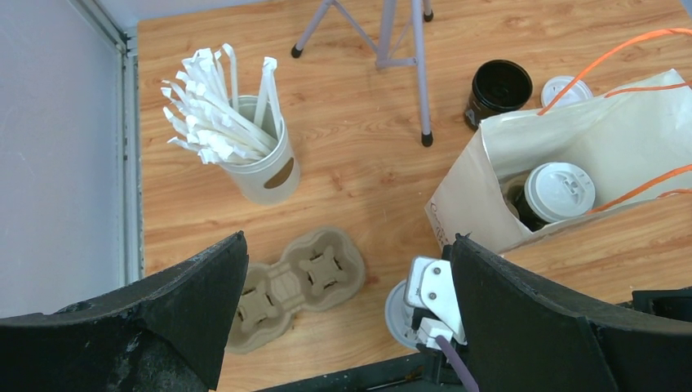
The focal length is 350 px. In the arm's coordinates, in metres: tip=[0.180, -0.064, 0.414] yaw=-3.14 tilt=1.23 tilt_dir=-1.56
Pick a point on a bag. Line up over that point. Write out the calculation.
Bag: at (618, 134)
Going straight down, the gripper lands at: (350, 298)
Error right in the picture ≈ 0.319 m
Error up in the picture ≈ 0.183 m
Picture right, in the arm's axes = (cos(yaw), sin(yaw)) = (cos(-3.14), sin(-3.14)) = (-1.000, -0.002)
Picture up, in the arm's axes = (-sin(yaw), cos(yaw)) = (0.002, -1.000)
Move = error right · picture right + error up · picture up = 0.319 · (-1.000, -0.002) + 0.183 · (0.002, -1.000) = (-0.319, -0.184) m
Goal = tip + move = (0.180, -0.064) + (-0.319, -0.184) = (-0.139, -0.248) m
Length of the move = √((-0.319)² + (-0.184)²) = 0.368 m
Lined up before moving (within 0.02 m)? 0.368 ≥ 0.02, so no
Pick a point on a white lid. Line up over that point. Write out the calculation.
White lid: at (558, 187)
Going straight down, the gripper lands at: (350, 298)
Error right in the picture ≈ 0.279 m
Error up in the picture ≈ 0.144 m
Picture right, in the arm's axes = (cos(yaw), sin(yaw)) = (cos(-3.14), sin(-3.14)) = (-1.000, -0.002)
Picture up, in the arm's axes = (-sin(yaw), cos(yaw)) = (0.002, -1.000)
Move = error right · picture right + error up · picture up = 0.279 · (-1.000, -0.002) + 0.144 · (0.002, -1.000) = (-0.279, -0.145) m
Goal = tip + move = (0.180, -0.064) + (-0.279, -0.145) = (-0.099, -0.209) m
Length of the move = √((-0.279)² + (-0.145)²) = 0.314 m
Lined up before moving (within 0.02 m)? 0.314 ≥ 0.02, so no
